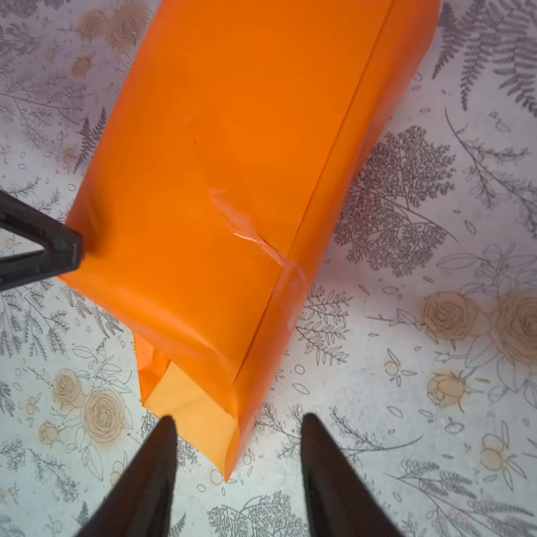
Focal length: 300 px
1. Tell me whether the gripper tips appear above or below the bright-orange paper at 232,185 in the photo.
Below
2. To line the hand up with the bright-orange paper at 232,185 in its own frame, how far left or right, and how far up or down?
Left by 0.001 m and up by 0.055 m
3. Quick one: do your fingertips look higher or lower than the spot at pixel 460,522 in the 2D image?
Higher
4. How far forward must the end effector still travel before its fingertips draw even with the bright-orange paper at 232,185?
0.076 m
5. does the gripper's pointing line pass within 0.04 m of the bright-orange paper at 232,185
No
